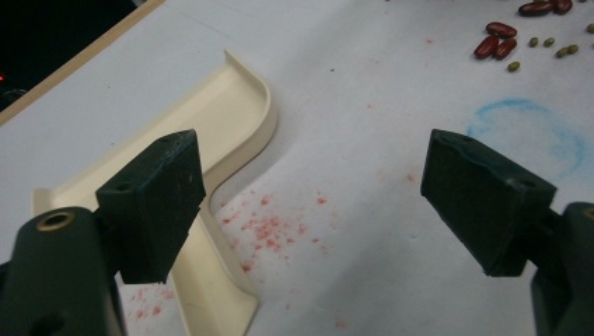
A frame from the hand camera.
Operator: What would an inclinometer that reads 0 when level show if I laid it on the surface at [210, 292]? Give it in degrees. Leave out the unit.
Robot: 2
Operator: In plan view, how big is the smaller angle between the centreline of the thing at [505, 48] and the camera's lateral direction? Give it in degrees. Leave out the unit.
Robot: 39
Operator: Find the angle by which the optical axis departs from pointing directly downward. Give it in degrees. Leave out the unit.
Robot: 36
